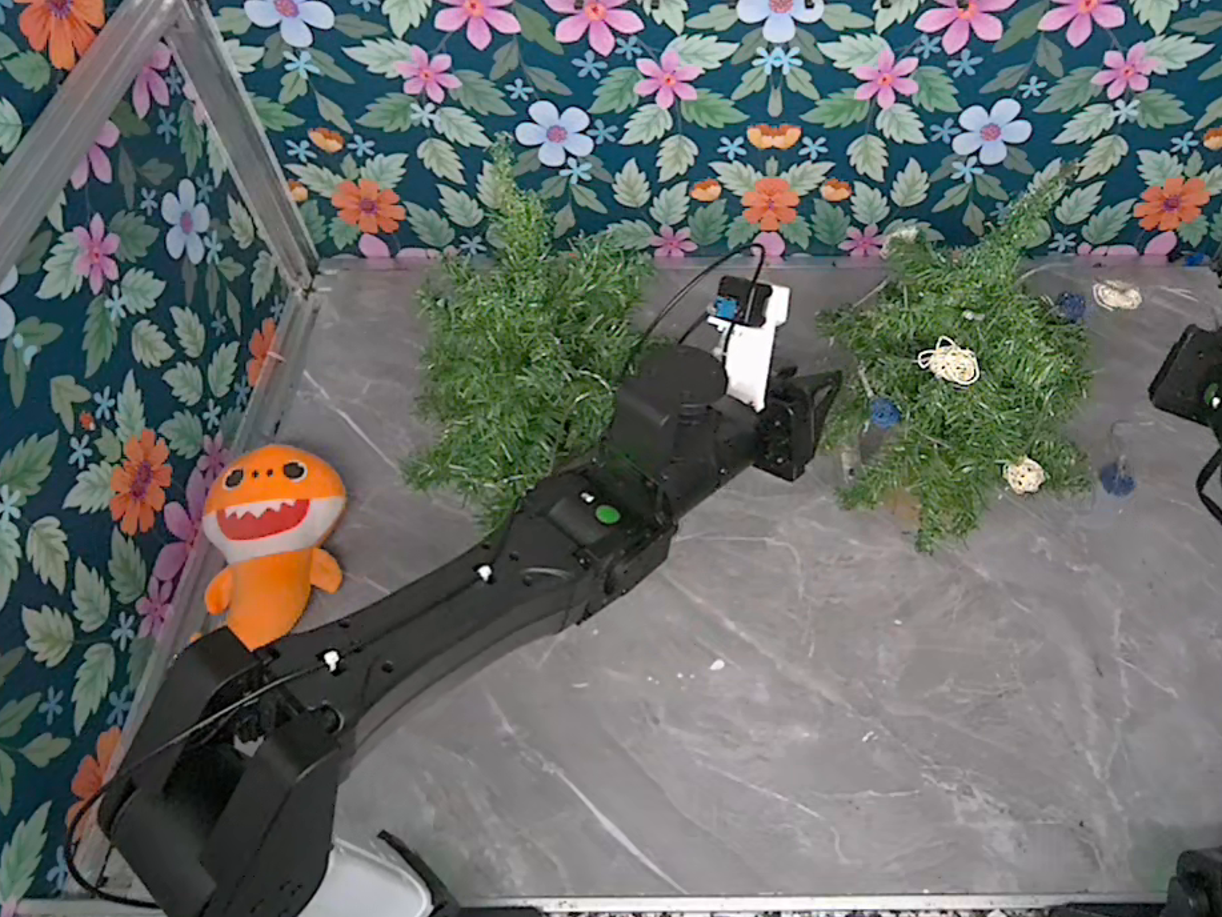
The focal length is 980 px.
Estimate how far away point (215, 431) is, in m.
1.085
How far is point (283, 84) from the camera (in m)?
1.065
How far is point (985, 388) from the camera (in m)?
0.797
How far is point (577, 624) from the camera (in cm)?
59.7
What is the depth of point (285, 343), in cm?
121.4
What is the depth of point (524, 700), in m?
0.892
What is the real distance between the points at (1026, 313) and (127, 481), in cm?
83.5
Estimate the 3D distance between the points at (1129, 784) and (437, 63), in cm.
96.8
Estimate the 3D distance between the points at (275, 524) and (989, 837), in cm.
68.7
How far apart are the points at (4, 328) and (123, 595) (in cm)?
28.7
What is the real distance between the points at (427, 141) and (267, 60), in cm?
18.1
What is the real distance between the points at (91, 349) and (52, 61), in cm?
25.0
